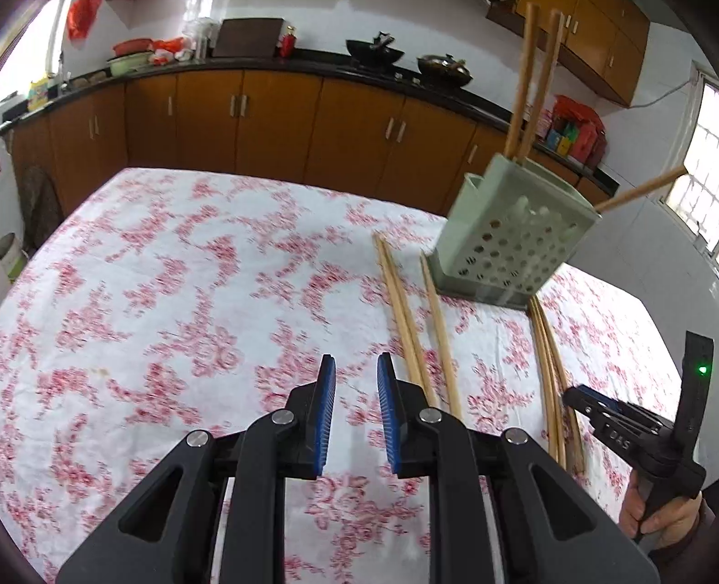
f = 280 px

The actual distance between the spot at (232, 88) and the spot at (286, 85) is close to 0.261 m.
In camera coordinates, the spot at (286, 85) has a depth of 0.975 m.
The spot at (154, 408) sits 0.125 m from the camera.
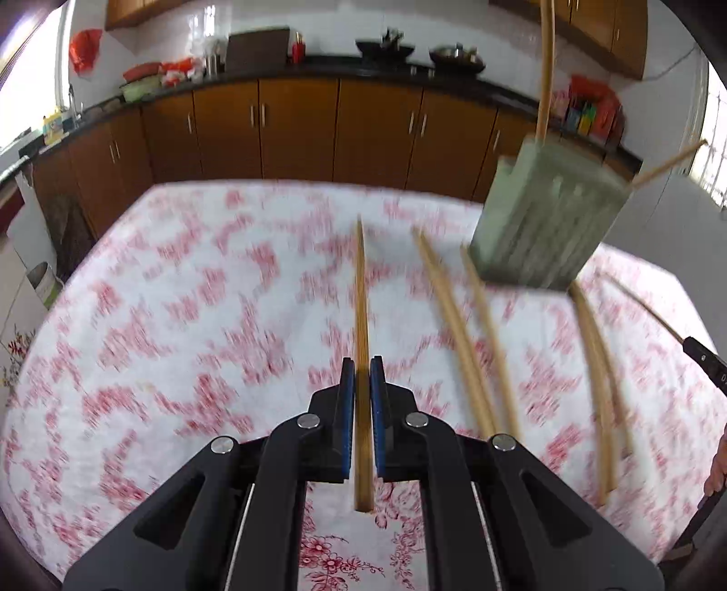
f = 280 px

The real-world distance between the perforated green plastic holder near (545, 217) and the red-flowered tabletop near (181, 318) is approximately 0.300 m.
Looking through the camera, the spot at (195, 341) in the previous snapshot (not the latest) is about 0.164 m away.
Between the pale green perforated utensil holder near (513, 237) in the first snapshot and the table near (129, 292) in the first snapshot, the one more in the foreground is the table.
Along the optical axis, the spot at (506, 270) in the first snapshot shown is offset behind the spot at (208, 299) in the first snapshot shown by 0.050 m.
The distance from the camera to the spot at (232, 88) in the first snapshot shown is 0.949 m.
